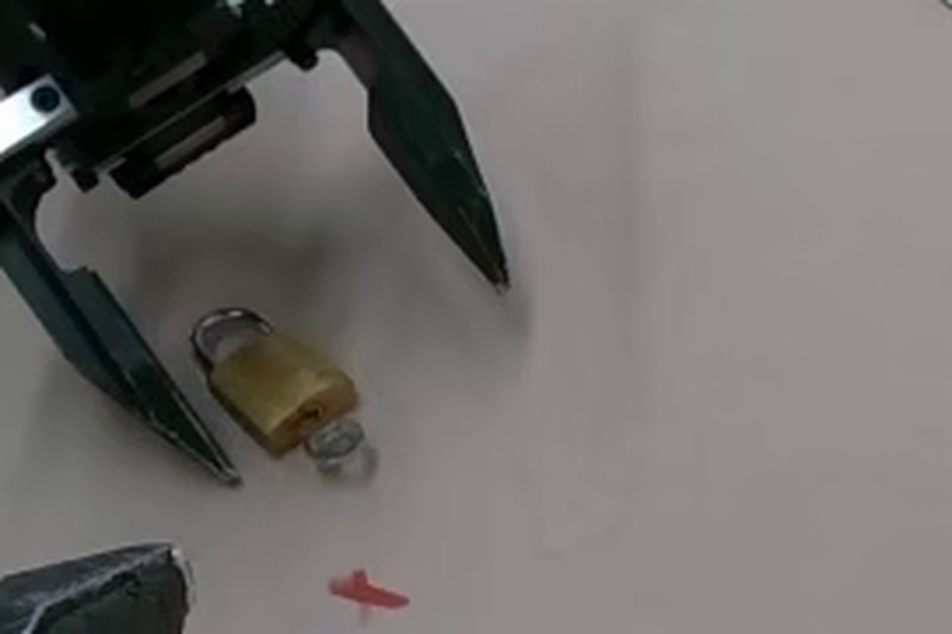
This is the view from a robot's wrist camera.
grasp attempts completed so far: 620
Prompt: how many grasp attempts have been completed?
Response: 620 grasp attempts have been completed so far.

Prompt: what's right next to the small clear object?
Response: a brass padlock

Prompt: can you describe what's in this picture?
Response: a dark two-fingered gripper is over a pale surface with a small brass padlock, a little clear object and a red mark on it.

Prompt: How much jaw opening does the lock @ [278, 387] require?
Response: From the image, the width of the lock @ [278, 387] is estimated at 23 mm.

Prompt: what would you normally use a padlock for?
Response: locking something shut

